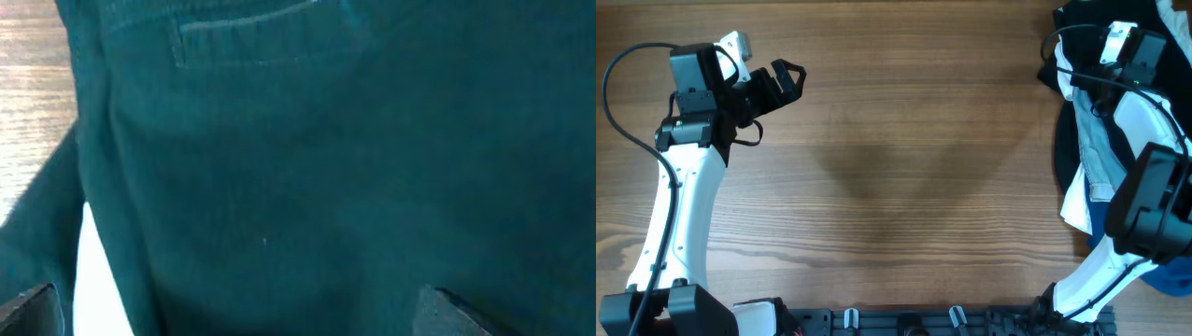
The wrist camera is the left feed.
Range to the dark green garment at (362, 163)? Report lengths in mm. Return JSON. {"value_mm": 179}
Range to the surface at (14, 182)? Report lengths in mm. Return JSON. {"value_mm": 180}
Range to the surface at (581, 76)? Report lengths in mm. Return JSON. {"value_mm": 216}
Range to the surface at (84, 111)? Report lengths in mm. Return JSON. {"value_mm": 150}
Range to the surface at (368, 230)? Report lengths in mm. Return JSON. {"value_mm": 176}
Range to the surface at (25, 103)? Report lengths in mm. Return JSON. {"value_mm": 192}
